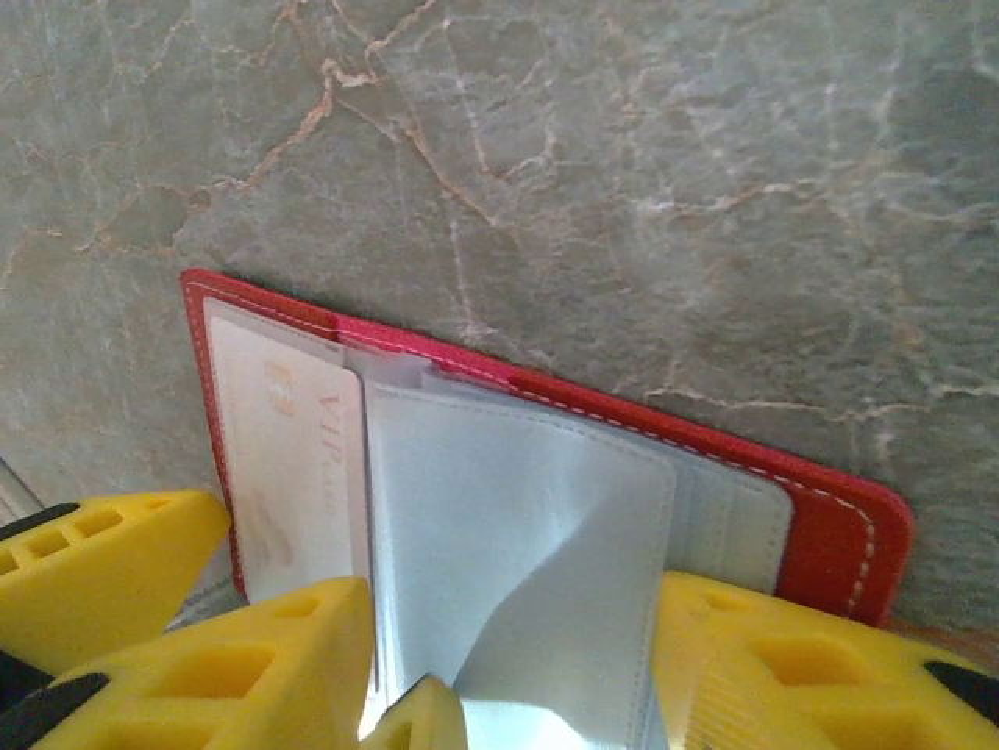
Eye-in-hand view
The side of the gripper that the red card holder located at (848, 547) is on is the right.
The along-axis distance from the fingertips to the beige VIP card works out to 5.3 centimetres.
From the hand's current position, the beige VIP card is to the left.
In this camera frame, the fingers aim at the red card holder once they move up.
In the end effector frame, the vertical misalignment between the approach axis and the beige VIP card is 0.7 centimetres up.
